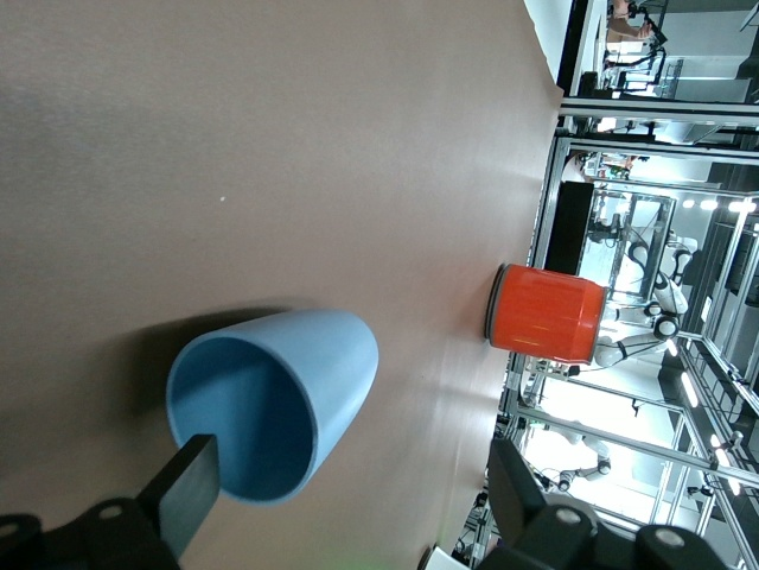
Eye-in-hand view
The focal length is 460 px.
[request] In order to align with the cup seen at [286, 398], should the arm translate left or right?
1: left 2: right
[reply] 1: left
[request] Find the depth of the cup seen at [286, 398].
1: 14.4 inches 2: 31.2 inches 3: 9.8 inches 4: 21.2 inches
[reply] 3: 9.8 inches
